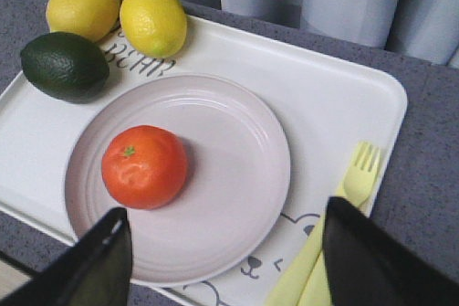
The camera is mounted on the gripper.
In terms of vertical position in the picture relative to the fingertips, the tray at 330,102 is further up.
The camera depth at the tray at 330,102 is 42.8 centimeters.
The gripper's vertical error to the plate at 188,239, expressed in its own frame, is 16.1 centimeters down.
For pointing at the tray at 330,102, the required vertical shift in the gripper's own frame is down.
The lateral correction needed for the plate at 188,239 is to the left.
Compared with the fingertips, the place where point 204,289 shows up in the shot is lower.
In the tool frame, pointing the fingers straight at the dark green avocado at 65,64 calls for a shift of 15.1 centimeters left and 3.3 centimeters down.
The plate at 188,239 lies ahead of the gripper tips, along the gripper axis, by 21.8 centimeters.
